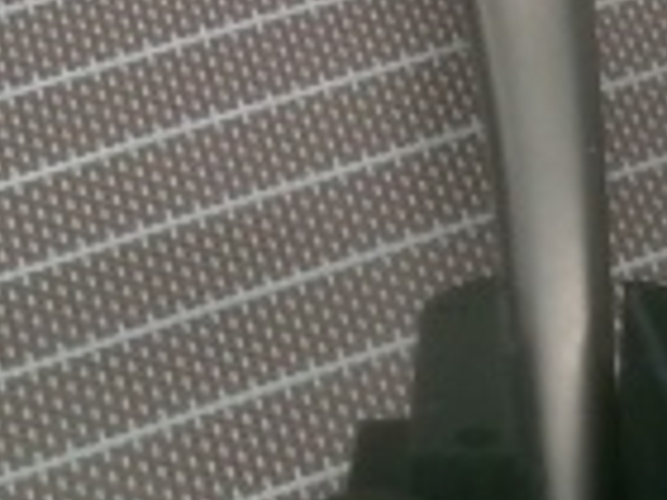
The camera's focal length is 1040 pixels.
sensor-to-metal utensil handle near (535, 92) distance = 0.101 meters
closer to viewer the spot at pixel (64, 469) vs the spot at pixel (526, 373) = the spot at pixel (526, 373)
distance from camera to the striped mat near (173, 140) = 0.143 meters
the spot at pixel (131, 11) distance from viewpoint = 0.149 meters
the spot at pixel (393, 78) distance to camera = 0.143 meters
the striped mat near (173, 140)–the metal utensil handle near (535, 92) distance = 0.058 meters
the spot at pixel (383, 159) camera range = 0.140 meters
